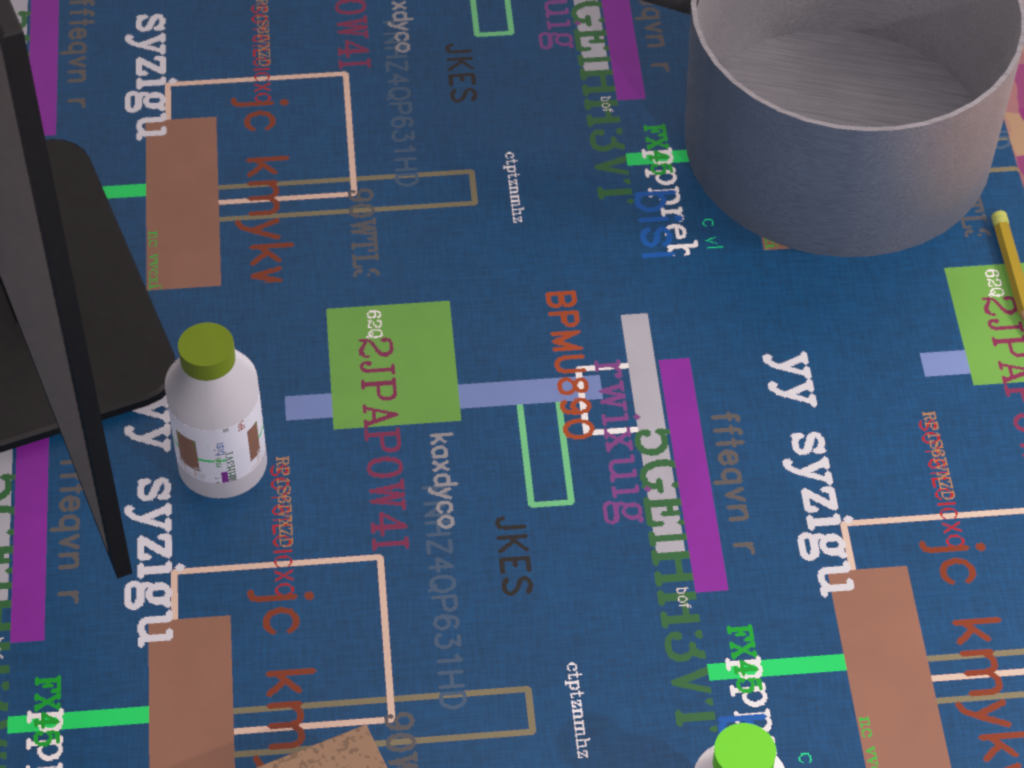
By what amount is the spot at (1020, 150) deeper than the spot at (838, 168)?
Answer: about 1.32m
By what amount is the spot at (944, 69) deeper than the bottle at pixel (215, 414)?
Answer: about 0.26m
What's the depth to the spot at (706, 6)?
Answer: about 1.59m
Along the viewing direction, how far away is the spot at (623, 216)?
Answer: about 1.59m
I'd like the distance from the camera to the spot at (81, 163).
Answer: about 1.60m
